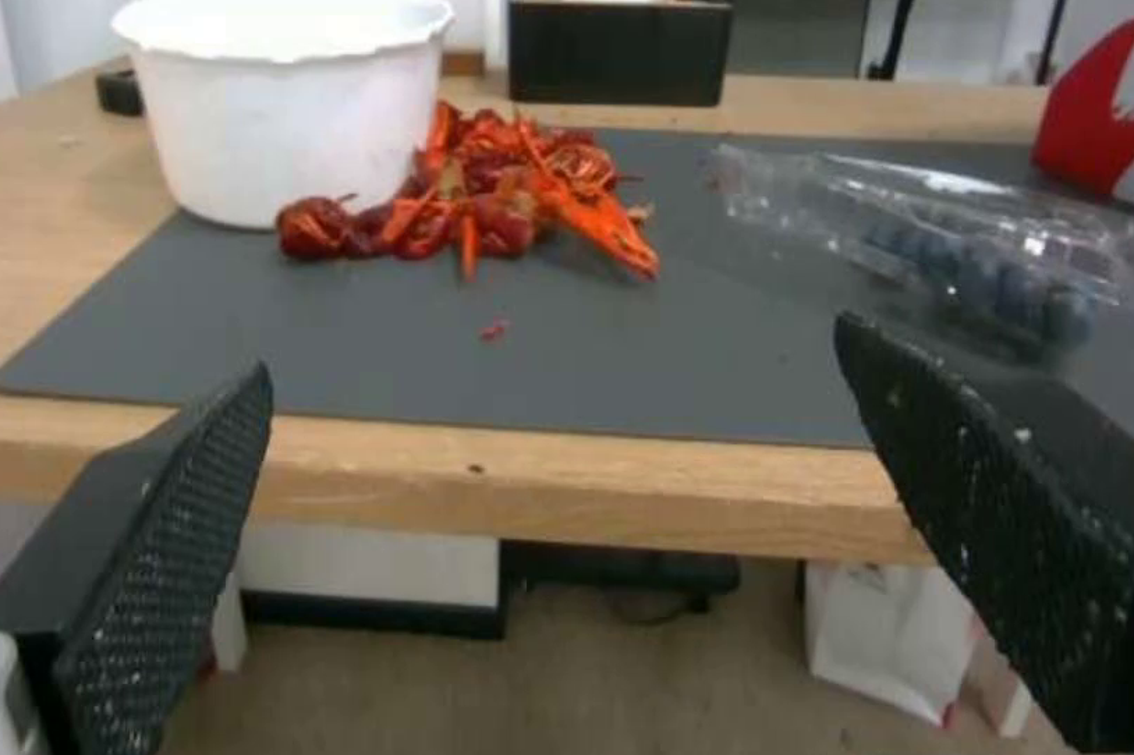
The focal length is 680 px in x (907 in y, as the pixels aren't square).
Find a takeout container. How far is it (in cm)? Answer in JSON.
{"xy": [286, 89], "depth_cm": 40.1}
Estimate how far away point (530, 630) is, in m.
1.203
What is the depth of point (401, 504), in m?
0.277
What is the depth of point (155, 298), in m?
0.374
